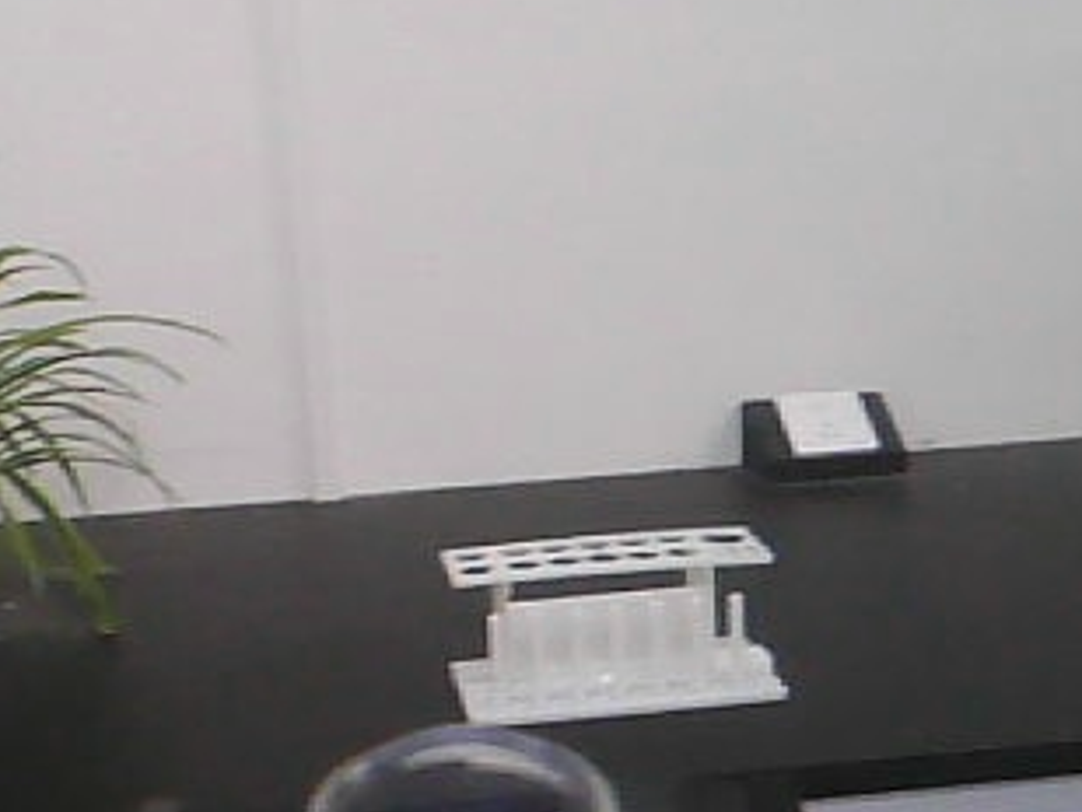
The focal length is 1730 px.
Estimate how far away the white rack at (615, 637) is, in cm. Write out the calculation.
Actual span ~ 12.3 cm
Edges: (606, 533), (622, 711)
Apparent span = sqrt((622 - 606)**2 + (711 - 533)**2) = 179 px
Depth = focal length * actual span / apparent span = 1730 * 12.3 / 179 = 118.9 cm
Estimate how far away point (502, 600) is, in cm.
116.2
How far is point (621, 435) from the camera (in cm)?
174.5
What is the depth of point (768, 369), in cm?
174.8
